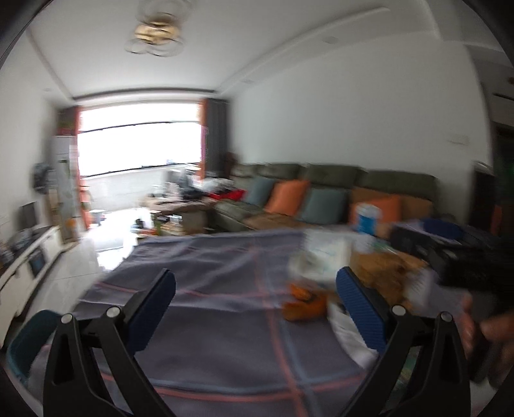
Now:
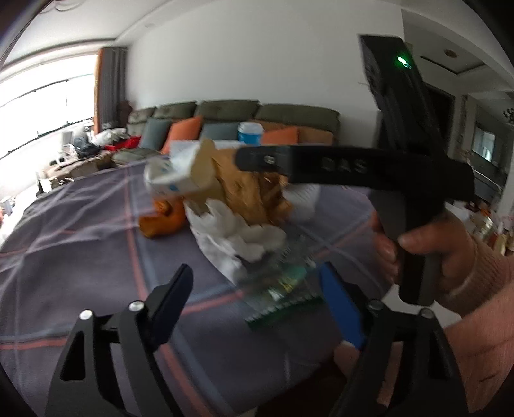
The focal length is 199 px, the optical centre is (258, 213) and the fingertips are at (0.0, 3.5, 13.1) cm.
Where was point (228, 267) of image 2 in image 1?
[362, 356]
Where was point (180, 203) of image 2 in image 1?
[323, 296]
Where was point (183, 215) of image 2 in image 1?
[324, 306]
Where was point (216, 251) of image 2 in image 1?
[356, 344]
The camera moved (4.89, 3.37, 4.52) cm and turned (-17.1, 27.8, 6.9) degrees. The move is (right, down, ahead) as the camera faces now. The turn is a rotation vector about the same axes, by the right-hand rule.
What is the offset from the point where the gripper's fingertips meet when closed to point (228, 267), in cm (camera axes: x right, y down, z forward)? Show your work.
Same point in image 1: (362, 356)
Lens distortion: too large to triangulate
Estimated depth ≈ 14.2 cm
Right of the camera ≈ -2.2 cm
Down from the camera ≈ 4.0 cm
Offset = (right, down, depth) − fingertips = (-2.2, 4.0, 14.2) − (0.0, 3.5, 13.1) = (-2.2, 0.5, 1.1) cm
Is that point where the fingertips would close? maybe
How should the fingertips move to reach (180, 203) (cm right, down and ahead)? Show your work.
Same point in image 1: (323, 296)
Lens distortion: too large to triangulate
Estimated depth ≈ 19.7 cm
Right of the camera ≈ -8.2 cm
Down from the camera ≈ -1.0 cm
Offset = (right, down, depth) − fingertips = (-8.2, -1.0, 19.7) − (0.0, 3.5, 13.1) = (-8.2, -4.5, 6.6) cm
Is that point where the fingertips would close? no
